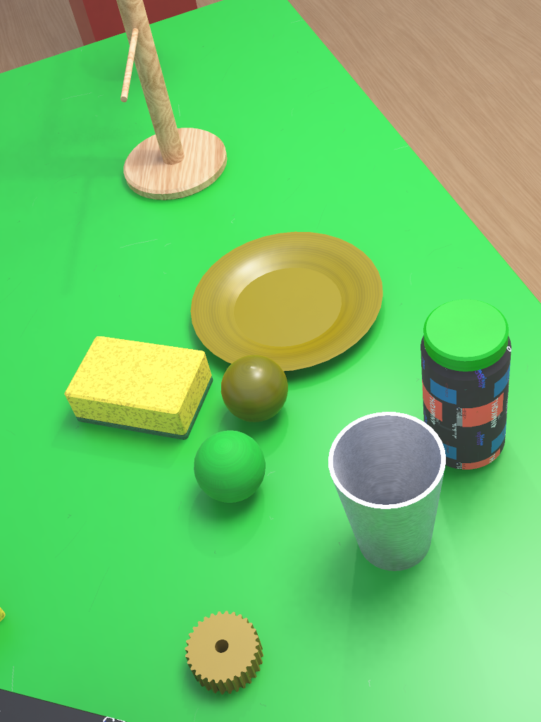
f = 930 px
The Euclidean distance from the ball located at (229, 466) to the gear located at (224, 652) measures 137 millimetres.
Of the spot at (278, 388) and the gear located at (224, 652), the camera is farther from the spot at (278, 388).
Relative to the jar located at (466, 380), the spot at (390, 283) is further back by 235 millimetres.
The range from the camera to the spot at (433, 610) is 664 millimetres.
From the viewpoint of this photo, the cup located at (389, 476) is 693 millimetres away.
